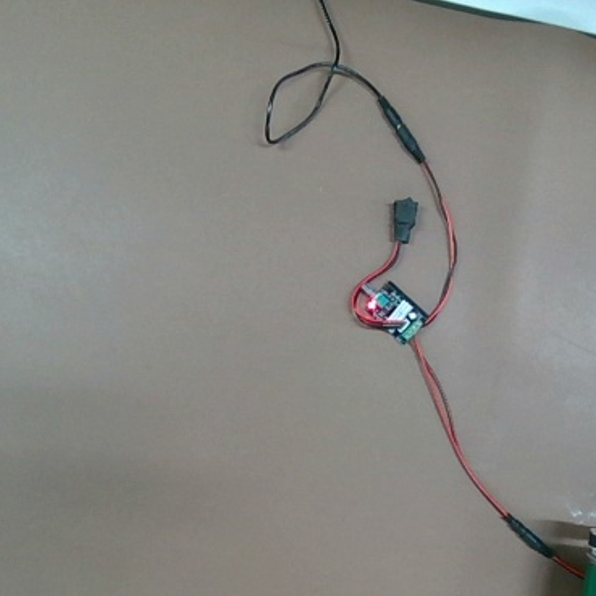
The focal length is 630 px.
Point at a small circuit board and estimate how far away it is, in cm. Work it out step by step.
Pixel: (393, 306)
Edges: (378, 294), (415, 331)
Span in the image = √((415 - 378)² + (331 - 294)²) = 52 px
Actual span ≈ 4.8 cm
Depth = focal length × actual span / span in the image = 630 × 4.8 / 52 = 58.2 cm
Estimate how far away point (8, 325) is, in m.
0.562
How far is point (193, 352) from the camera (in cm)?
57.1
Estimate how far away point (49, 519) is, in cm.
57.7
